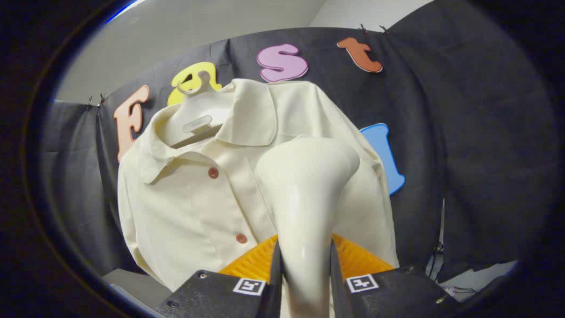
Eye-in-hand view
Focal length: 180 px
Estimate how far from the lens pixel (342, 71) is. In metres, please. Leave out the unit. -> 0.66
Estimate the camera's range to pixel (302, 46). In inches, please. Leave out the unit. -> 27
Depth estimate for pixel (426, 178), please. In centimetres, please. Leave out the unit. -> 51
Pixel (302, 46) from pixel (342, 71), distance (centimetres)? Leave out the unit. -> 24
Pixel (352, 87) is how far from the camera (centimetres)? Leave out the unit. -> 65
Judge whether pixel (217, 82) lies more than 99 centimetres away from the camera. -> no
